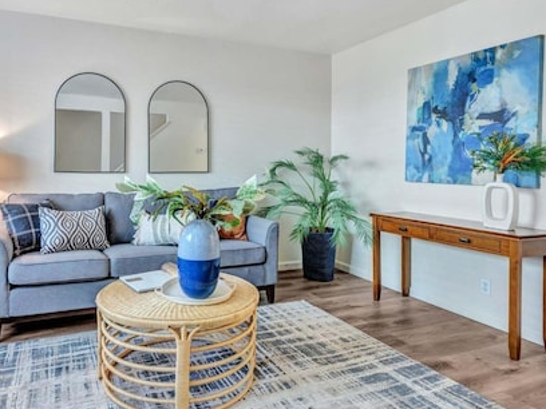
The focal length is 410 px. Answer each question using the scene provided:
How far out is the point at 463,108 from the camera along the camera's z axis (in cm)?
336

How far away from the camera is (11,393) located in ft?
6.09

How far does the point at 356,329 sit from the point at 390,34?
106 inches

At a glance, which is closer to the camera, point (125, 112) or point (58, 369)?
point (58, 369)

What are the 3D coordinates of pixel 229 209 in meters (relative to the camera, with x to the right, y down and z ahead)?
(-0.22, 0.02, 2.01)

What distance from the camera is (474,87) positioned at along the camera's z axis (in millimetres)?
3272

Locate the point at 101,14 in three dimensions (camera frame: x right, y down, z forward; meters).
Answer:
(-1.43, -1.59, 3.20)

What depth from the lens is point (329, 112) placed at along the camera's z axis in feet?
15.6

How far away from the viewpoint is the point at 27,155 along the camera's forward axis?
321cm

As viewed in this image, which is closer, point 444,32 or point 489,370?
point 489,370

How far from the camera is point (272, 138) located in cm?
440

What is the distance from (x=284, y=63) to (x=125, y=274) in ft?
9.26

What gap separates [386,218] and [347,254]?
1159 mm

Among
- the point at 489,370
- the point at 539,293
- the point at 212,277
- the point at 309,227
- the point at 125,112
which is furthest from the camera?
the point at 309,227

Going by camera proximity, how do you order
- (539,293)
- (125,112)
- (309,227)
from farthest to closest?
(309,227)
(125,112)
(539,293)

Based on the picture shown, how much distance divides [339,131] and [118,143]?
7.87 ft

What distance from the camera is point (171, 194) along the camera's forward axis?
1973 millimetres

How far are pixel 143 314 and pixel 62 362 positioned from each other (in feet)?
2.81

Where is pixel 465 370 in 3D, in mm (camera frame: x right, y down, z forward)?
(1022, 901, 2490)

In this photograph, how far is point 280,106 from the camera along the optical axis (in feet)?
14.5

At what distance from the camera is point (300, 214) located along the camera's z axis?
4617 millimetres

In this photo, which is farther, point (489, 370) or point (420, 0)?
point (420, 0)

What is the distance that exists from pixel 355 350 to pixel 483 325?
1.20 metres
